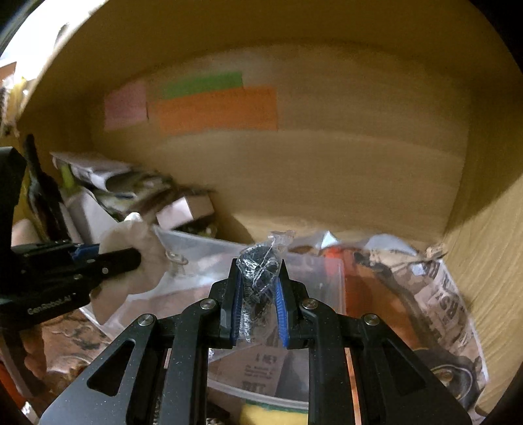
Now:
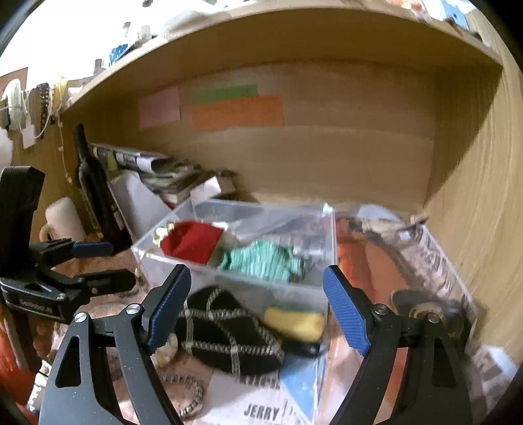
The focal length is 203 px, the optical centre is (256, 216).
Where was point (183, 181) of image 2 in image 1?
[146, 202]
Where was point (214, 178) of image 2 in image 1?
[184, 200]
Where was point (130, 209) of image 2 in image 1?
[89, 235]
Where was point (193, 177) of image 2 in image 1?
[159, 195]
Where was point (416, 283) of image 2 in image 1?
[430, 339]
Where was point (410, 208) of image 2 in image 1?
[427, 237]
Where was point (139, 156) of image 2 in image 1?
[92, 172]
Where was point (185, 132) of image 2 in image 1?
[153, 135]
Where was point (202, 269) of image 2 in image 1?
hidden
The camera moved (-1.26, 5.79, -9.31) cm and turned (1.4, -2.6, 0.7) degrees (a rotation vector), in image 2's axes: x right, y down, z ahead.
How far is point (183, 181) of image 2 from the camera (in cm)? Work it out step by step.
Same point in image 1: (146, 202)
Lens distortion: too large to triangulate
Depth ~ 39.4 cm
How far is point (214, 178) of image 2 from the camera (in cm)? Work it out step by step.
Same point in image 1: (184, 200)
Lens distortion: small
Corrected for the turn = (184, 200) rotated by (-1.4, 2.6, -0.7) degrees = (194, 206)
Shift in y = 206 - 178 = 28 px
Pixels from centre = 206 - 216 = -10 px
Depth = (focal length * move down - pixels from centre * move ahead) / shift = (203 * 5.79 - (-10) * (-9.31)) / 28 = (1175.37 - 93.1) / 28 = 1082.27 / 28 = 38.7 cm
